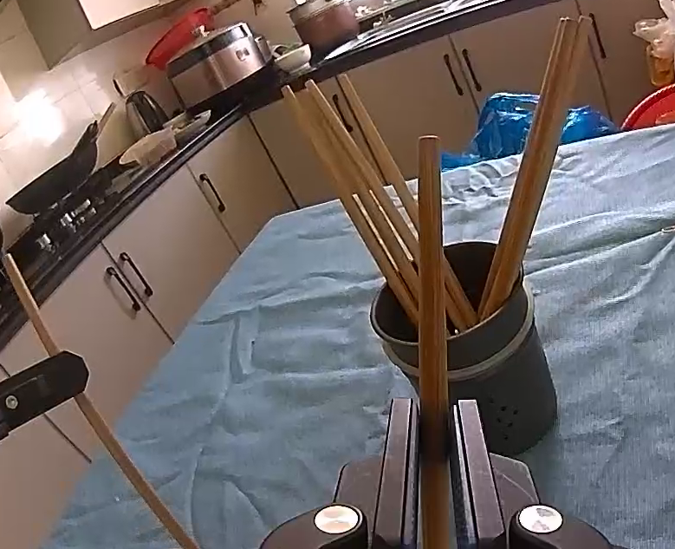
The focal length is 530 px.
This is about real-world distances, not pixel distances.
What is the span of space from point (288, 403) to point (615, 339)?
247 millimetres

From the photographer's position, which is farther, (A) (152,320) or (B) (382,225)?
(A) (152,320)

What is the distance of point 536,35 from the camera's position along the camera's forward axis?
124.7 cm

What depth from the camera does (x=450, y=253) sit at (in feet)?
0.953

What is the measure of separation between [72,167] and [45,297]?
1.434 feet

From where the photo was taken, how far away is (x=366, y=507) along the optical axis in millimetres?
85

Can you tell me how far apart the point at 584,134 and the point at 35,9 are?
5.863 ft

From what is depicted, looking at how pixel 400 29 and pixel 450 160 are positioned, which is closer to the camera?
pixel 450 160

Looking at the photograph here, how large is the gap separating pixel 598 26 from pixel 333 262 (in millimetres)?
1103

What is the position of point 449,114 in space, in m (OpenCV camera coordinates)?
(0.316, -0.468, 1.477)

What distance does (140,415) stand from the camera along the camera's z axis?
49.4cm

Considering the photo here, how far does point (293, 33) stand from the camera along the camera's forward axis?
2013mm

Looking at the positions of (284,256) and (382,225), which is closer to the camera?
(382,225)

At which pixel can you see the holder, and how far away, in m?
(466, 362), 0.237 m

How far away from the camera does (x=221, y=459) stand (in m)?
0.390

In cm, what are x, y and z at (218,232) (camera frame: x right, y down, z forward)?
(-34.8, -12.2, 152.6)

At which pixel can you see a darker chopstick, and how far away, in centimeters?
(430,239), 11.3 centimeters

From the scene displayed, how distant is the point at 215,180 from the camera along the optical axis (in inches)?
60.70

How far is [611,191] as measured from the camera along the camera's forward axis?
1.431 feet
